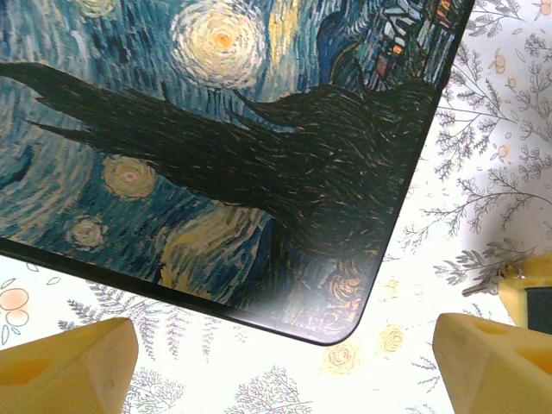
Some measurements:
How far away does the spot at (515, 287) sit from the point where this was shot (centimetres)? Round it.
About 23 centimetres
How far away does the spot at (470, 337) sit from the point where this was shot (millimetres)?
About 76 millimetres
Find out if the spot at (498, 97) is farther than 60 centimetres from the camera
No
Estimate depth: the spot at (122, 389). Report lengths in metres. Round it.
About 0.09 metres
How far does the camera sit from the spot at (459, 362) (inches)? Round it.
About 3 inches
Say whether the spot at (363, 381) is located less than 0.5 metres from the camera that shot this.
Yes
